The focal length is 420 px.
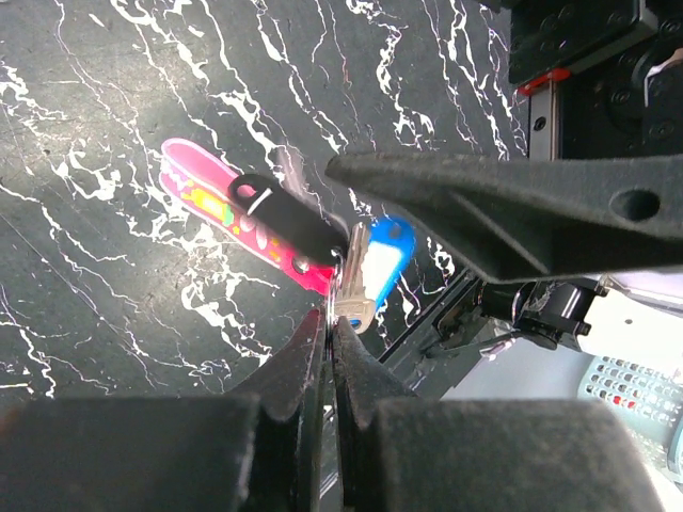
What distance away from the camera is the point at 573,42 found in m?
0.150

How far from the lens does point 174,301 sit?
35.4 centimetres

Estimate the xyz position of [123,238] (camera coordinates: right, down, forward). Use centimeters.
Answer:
(-16.4, -1.6, 32.5)

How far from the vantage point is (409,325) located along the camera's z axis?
511mm

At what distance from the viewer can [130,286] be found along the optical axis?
0.334 metres

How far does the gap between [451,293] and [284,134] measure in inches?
11.85

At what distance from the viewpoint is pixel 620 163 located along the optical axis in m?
0.101

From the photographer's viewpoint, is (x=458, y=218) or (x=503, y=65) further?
(x=503, y=65)

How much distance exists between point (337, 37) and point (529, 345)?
533mm

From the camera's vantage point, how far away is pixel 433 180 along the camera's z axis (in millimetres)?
115

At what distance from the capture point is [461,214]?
0.442ft

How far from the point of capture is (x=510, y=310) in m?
0.512

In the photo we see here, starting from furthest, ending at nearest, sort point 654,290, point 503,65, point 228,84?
point 654,290, point 503,65, point 228,84

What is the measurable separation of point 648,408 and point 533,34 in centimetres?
71.2

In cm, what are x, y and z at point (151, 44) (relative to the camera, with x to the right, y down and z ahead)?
(-13.8, -16.1, 31.1)

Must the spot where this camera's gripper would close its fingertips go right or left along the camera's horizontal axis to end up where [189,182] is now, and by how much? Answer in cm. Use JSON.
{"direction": "left", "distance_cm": 11.7}

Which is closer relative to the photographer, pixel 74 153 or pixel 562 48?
pixel 562 48

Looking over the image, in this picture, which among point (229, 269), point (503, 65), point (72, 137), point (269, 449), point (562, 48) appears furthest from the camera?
point (503, 65)

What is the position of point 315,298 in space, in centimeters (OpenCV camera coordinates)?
(-1.9, 4.1, 43.2)

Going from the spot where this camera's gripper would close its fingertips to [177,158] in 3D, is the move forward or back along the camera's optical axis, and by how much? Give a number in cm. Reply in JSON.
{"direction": "forward", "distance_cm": 18.7}

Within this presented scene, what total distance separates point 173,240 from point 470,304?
382 millimetres

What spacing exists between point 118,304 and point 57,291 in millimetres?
43

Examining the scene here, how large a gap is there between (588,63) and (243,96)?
274 millimetres

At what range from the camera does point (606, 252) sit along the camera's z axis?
12.1 cm

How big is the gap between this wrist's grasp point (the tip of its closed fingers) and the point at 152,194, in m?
0.241

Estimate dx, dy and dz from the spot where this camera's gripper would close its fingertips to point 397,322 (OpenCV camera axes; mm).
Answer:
(77, 57, 350)

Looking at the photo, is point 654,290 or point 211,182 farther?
point 654,290
